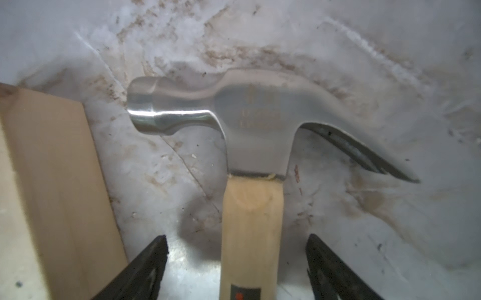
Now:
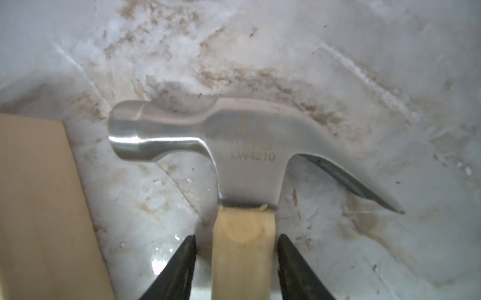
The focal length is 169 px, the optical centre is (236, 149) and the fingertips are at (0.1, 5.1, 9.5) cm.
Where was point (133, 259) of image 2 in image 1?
[143, 228]
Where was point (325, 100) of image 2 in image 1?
[330, 76]
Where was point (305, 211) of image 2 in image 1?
[307, 187]
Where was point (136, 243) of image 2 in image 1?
[146, 214]
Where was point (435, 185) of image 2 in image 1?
[450, 163]
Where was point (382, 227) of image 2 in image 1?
[389, 205]
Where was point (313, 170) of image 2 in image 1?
[316, 146]
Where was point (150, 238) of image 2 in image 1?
[158, 209]
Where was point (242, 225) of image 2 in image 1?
[250, 193]
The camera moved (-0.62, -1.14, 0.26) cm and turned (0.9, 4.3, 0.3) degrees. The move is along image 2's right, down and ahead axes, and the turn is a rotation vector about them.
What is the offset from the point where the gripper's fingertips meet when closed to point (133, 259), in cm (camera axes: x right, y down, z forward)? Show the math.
In image 1: (143, 228)
Lens distortion: small
Without the rotation = (143, 228) rotated by (-0.9, -4.3, -0.3) degrees = (125, 236)
Parallax in y = 236 - 259 = -23 px
Pixels from centre = 236 - 149 = 87 px
Depth = (focal length * move down - pixels from centre * move ahead) / parallax = (169 * (-1.14) - 87 * 0.26) / (-23) = (-192.66 - 22.62) / (-23) = -215.28 / (-23) = 9.4 cm
Right of the camera ~ -5.7 cm
Down from the camera ~ 5.7 cm
Offset = (right, down, depth) - fingertips = (-5.7, 5.7, 9.4) - (0.1, 5.1, 9.5) = (-5.8, 0.6, -0.1) cm
Between the fingers? no
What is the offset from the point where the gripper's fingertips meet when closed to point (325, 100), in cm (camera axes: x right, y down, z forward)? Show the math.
In image 1: (330, 76)
Lens distortion: small
Without the rotation = (330, 76) rotated by (-0.9, -4.3, -0.3) degrees = (313, 81)
Parallax in y = 81 - 100 = -19 px
Pixels from centre = 81 - 149 = -68 px
Depth = (focal length * move down - pixels from centre * move ahead) / parallax = (169 * (-1.14) - (-68) * 0.26) / (-19) = (-192.66 - (-17.68)) / (-19) = -174.98 / (-19) = 9.2 cm
Right of the camera ~ 4.9 cm
Down from the camera ~ -2.5 cm
Offset = (right, down, depth) - fingertips = (4.9, -2.5, 9.2) - (0.1, 5.1, 9.5) = (4.8, -7.6, -0.3) cm
Between the fingers? no
